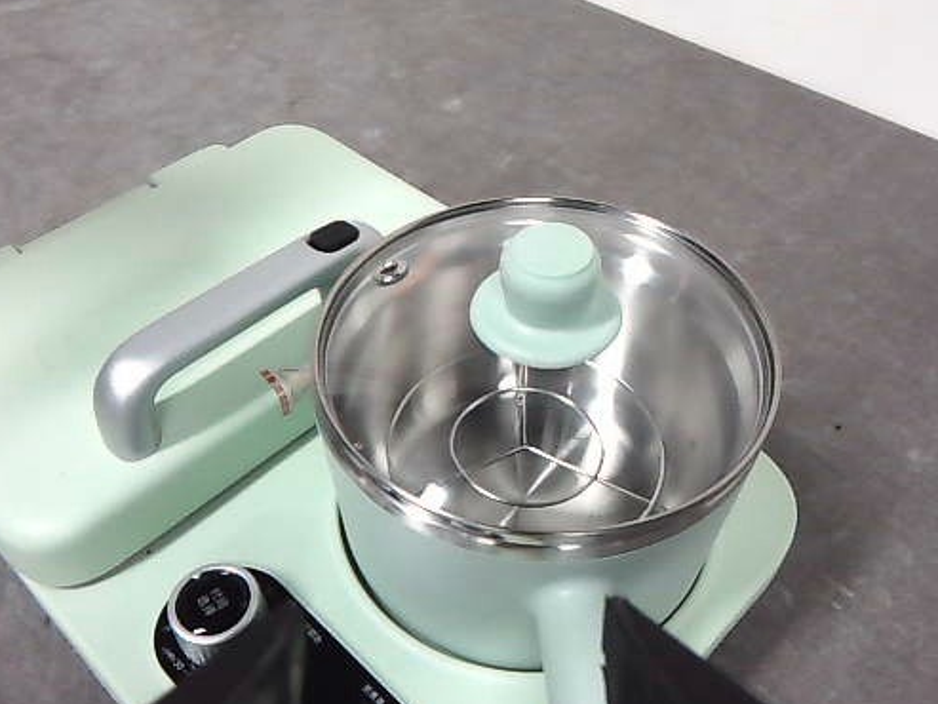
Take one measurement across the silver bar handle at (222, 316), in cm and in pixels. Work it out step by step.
Physical size ≈ 11.7 cm
Edges: (100, 433), (314, 230)
Apparent size = √((314 - 100)² + (433 - 230)²) = 295 px
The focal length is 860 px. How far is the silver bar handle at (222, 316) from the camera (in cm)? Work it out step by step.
Distance = focal length × physical size / apparent size = 860 × 11.7 / 295 = 34.1 cm
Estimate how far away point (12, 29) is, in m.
0.723
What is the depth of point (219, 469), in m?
0.347
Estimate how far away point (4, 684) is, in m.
0.366
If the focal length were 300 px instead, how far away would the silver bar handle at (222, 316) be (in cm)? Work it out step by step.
Distance = focal length × physical size / apparent size = 300 × 11.7 / 295 = 11.9 cm
